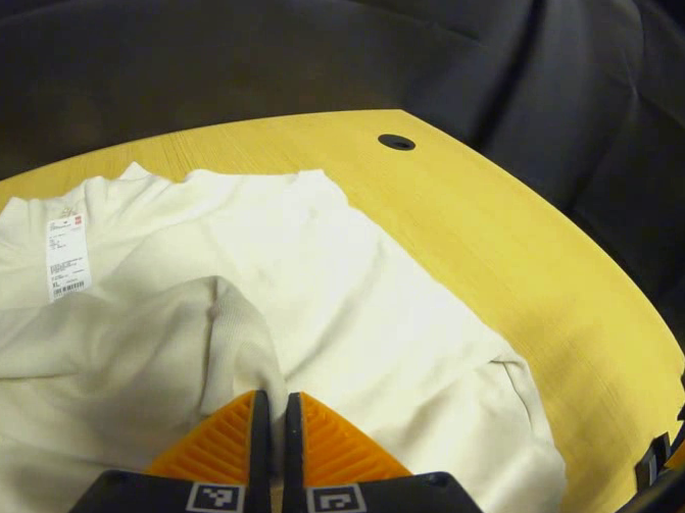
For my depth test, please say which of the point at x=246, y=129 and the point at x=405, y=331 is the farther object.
Farther: the point at x=246, y=129
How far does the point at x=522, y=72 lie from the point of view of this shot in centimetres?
Somewhere near 43.5 cm.
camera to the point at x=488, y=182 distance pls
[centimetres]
37.9 cm, roughly.
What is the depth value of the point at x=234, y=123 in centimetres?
Depth: 38.2 cm.
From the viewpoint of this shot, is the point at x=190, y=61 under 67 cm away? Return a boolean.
True
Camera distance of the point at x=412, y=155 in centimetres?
The camera is 38.2 cm from the point at x=412, y=155.
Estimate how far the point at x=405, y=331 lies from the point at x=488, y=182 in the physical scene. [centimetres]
Somewhere around 27.4 cm.
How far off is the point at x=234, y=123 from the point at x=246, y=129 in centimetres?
Somewhere around 2.6 cm.
